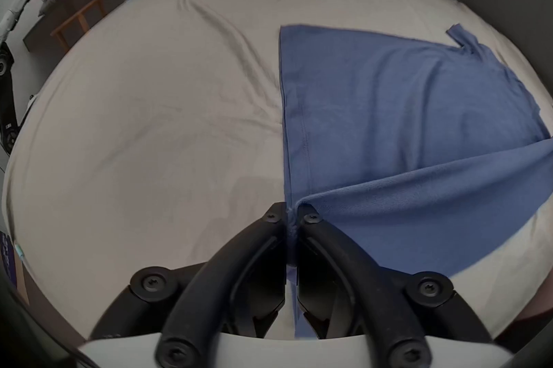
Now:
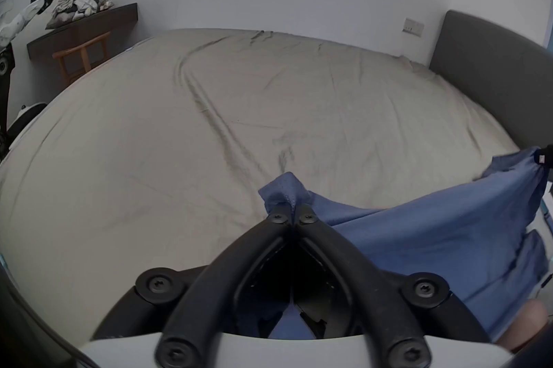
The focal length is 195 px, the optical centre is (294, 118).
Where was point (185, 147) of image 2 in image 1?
[195, 58]
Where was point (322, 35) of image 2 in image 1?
out of view
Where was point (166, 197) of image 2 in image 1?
[173, 110]
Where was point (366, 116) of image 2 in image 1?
[394, 22]
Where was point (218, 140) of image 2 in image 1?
[232, 46]
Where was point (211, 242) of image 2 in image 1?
[229, 151]
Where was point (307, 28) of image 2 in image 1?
out of view
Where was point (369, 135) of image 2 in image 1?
[400, 38]
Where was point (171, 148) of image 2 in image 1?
[179, 62]
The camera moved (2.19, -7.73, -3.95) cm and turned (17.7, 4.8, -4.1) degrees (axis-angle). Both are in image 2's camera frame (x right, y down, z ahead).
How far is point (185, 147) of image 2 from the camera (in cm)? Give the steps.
In image 1: (195, 58)
Lens distortion: too large to triangulate
Depth ≈ 33.2 cm
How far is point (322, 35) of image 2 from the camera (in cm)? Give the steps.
In image 1: out of view, so can't triangulate
Depth ≈ 119.8 cm
